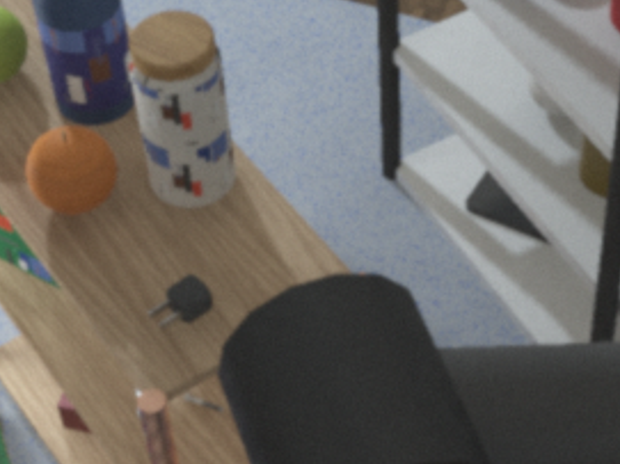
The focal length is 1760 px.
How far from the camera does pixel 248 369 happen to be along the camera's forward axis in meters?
0.77

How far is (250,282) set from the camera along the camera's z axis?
120.4 centimetres

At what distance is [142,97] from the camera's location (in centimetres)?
117.2

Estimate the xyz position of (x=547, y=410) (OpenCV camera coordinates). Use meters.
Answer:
(0.107, 0.081, 0.786)

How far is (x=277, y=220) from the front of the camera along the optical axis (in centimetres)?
123.9

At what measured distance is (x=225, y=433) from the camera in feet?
4.47

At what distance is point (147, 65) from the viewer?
3.763 feet

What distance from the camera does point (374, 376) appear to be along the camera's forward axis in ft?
2.44

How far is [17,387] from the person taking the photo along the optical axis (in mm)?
1648

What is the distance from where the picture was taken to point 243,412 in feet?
2.54
